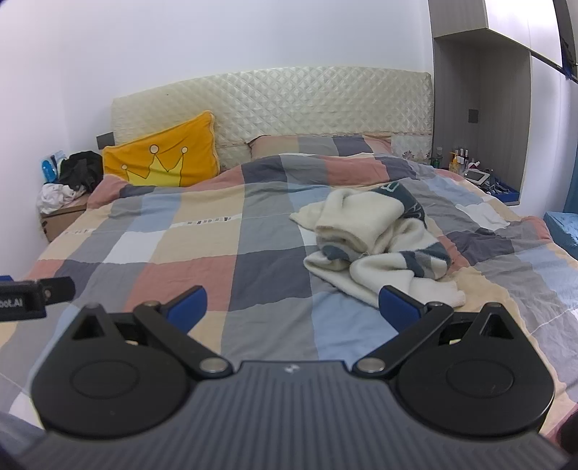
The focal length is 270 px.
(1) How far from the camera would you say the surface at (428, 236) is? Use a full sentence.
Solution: The z-distance from the camera to the surface at (428, 236) is 520 mm.
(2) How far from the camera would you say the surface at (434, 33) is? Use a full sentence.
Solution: The z-distance from the camera to the surface at (434, 33) is 1114 mm.
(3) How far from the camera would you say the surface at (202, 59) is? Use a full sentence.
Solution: The z-distance from the camera to the surface at (202, 59) is 1215 mm.
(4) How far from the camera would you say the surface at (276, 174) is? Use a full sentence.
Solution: The z-distance from the camera to the surface at (276, 174) is 1059 mm.
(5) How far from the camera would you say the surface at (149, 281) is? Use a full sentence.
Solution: The z-distance from the camera to the surface at (149, 281) is 542 mm.
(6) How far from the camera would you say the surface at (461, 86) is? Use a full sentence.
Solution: The z-distance from the camera to the surface at (461, 86) is 1243 mm.
